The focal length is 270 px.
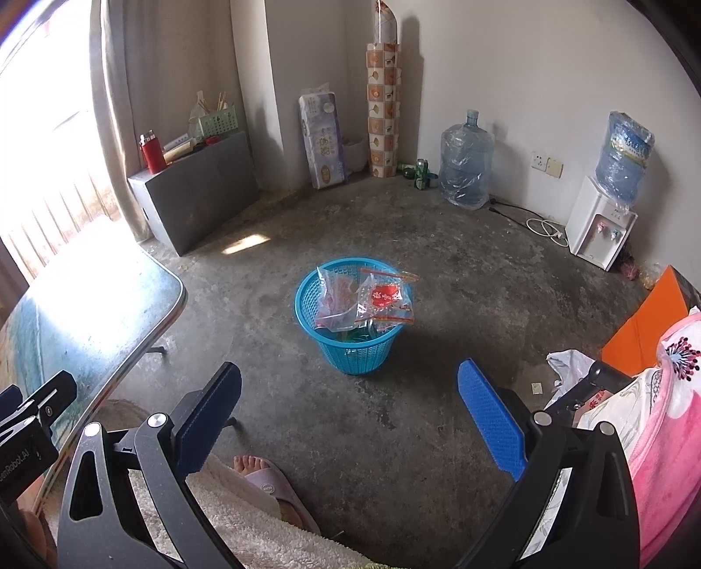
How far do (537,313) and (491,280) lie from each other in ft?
0.692

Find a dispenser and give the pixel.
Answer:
(600, 228)

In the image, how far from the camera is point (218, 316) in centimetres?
83.7

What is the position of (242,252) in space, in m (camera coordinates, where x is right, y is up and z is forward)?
(-0.436, 0.156, 1.057)

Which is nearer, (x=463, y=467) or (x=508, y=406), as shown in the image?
(x=508, y=406)

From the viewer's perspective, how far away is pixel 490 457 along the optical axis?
49.2 centimetres

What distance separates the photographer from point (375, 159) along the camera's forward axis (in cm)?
139.6

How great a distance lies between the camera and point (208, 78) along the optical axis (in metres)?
0.924

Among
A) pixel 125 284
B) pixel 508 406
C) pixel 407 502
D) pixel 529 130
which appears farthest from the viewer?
pixel 529 130

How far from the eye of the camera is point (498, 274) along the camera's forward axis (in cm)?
89.6

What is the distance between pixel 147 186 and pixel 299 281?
0.747 metres

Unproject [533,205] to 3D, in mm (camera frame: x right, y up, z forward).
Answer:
(1030, 469, 1179)

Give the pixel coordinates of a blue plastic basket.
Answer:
(350, 345)

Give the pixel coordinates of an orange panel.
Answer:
(648, 324)

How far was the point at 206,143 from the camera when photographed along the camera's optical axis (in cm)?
97.7

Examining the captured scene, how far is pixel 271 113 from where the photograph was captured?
1.087 metres

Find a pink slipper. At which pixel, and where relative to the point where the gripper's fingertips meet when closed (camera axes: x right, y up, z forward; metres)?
(267, 481), offset (-0.172, -0.372, 0.321)

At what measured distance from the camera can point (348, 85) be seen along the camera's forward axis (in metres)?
1.289

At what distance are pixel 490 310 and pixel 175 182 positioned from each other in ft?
4.268

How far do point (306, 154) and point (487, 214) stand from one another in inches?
39.01

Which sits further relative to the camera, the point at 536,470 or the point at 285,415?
the point at 285,415

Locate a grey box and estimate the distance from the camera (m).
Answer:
[202,187], 1.029 m
